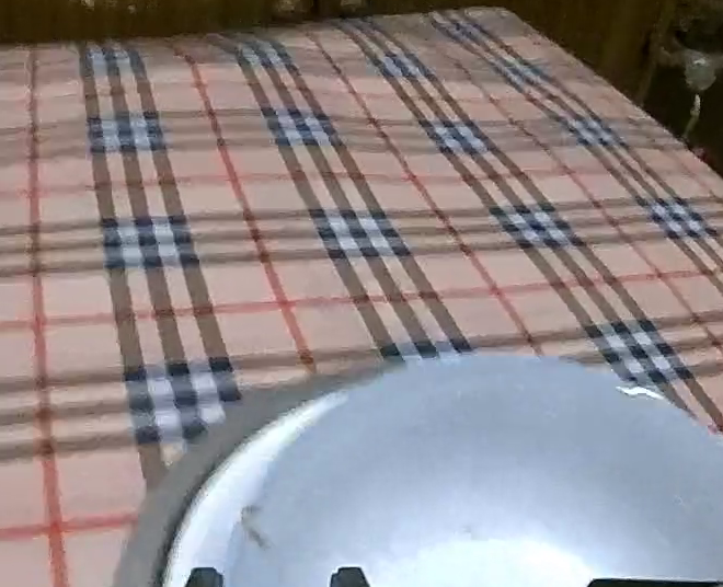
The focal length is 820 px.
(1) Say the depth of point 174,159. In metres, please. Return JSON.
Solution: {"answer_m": 0.406}
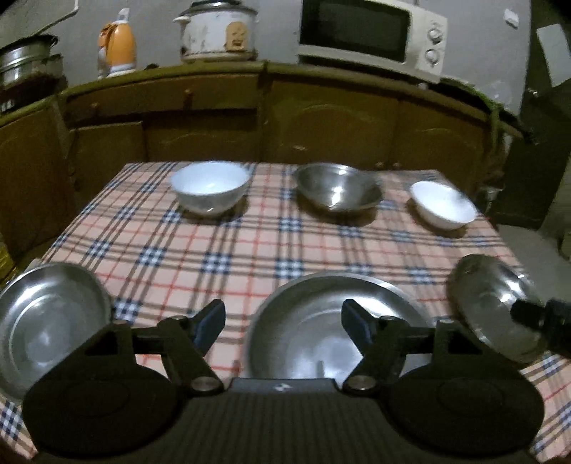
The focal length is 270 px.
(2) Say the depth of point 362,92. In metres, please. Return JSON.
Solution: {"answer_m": 0.610}
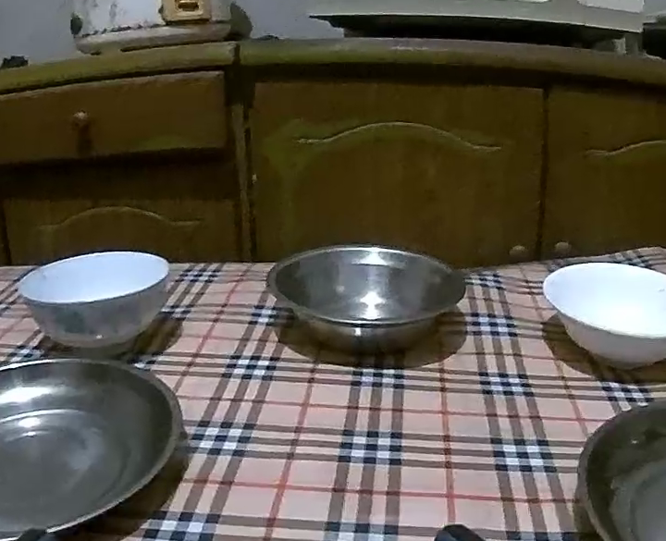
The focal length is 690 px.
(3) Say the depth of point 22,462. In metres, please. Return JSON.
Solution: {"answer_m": 0.403}
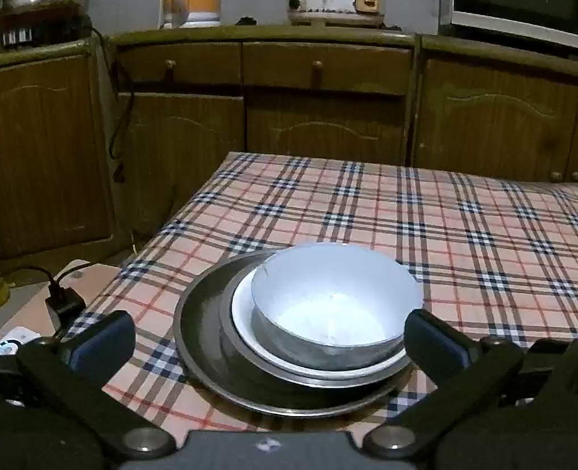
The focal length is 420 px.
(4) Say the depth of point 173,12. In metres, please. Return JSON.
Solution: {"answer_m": 0.951}
